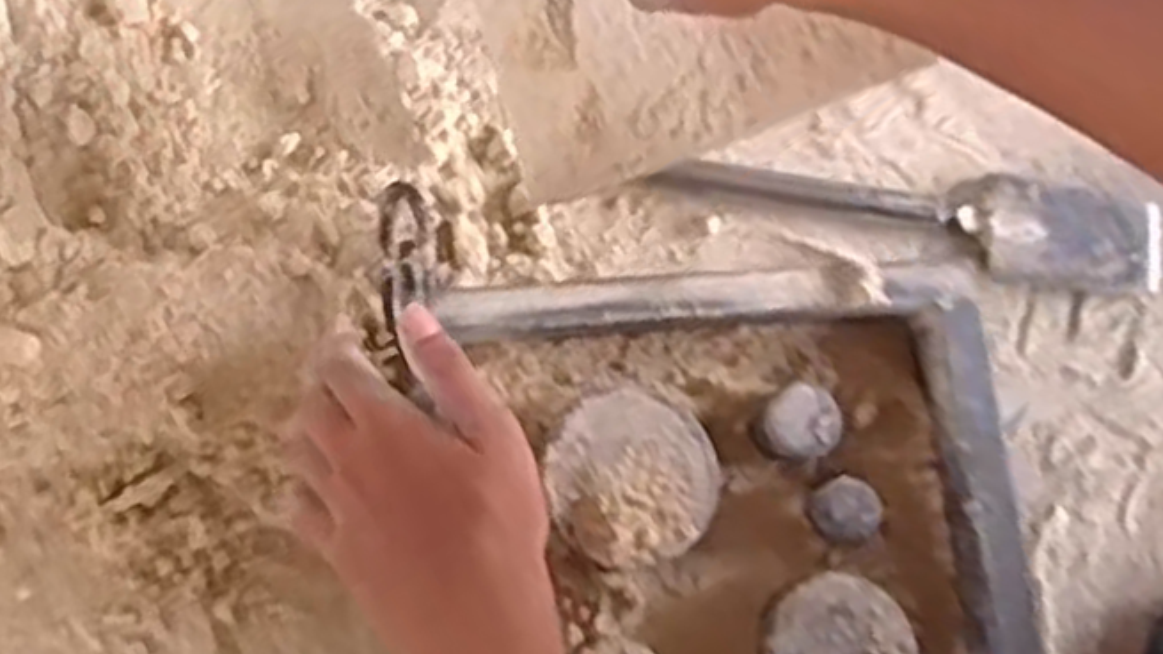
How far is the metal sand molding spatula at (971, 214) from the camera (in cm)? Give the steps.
Opposite edges: (651, 175), (1160, 257)
True span ~ 28.0 cm
Span in pixels = sqrt((1160 - 651)**2 + (257 - 175)**2) = 516 px
Focal length ~ 1270 px
Depth = focal length * true span / span in pixels = 1270 * 28.0 / 516 = 68.9 cm
